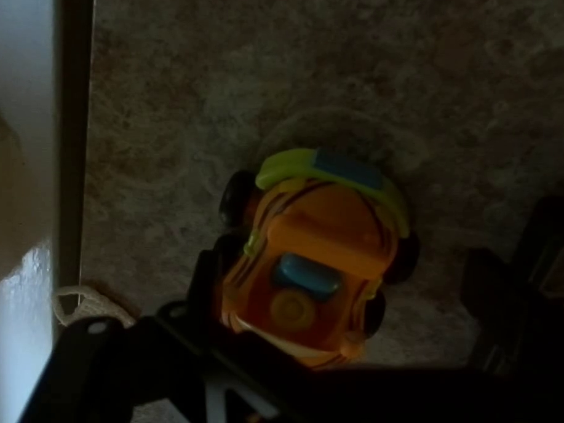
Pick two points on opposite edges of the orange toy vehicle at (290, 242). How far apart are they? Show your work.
Physical span ≈ 8.2 cm
Edge pixels: (219, 208), (379, 285)
Apparent span = sqrt((379 - 219)^2 + (285 - 208)^2) = 178 px
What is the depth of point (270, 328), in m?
0.207
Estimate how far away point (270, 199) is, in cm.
19.0
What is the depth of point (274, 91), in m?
0.210
